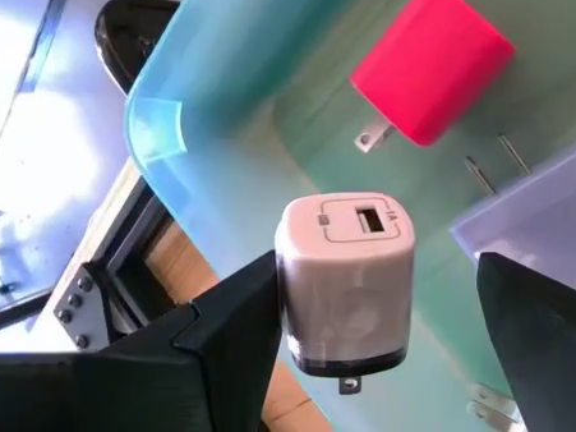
If your gaze crosses the photo side to side and lands on the pink plug block at (436, 59) earlier than the white plug block at (345, 279), which edge is it heading toward, right or left?
left
Which of the two gets the smaller horizontal pixel coordinate, the white plug block at (345, 279) or the pink plug block at (436, 59)?
the white plug block
If the photo is trimmed a little at a time from the top, which of the white plug block at (345, 279) or the pink plug block at (436, 59) gets cut off first?
the pink plug block
